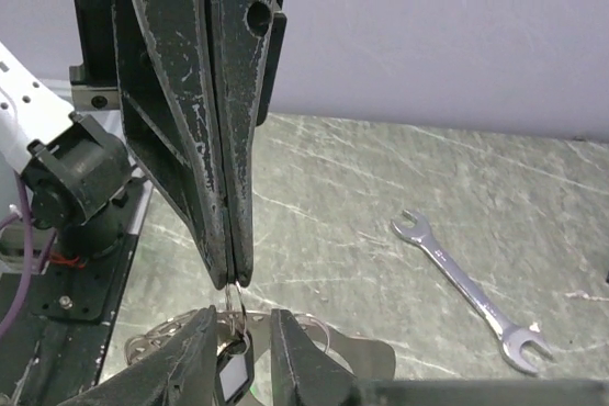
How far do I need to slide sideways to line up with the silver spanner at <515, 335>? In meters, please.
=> Approximately 0.263 m to the right.
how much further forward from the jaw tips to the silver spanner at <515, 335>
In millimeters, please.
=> 174 mm ahead.
